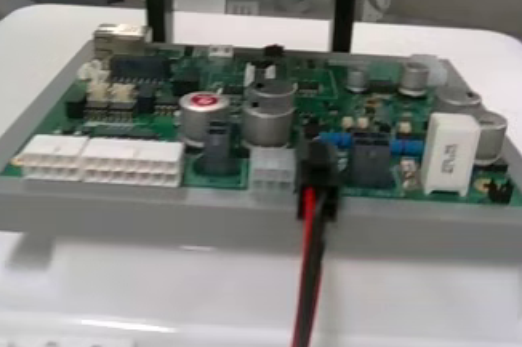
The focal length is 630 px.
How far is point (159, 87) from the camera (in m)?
0.27
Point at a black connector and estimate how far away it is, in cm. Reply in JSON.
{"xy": [317, 167], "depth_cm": 19.4}
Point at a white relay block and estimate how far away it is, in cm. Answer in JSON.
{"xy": [452, 146], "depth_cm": 19.9}
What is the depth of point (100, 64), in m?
0.29
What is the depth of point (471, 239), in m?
0.19
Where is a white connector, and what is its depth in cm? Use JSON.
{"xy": [44, 155], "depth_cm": 20.1}
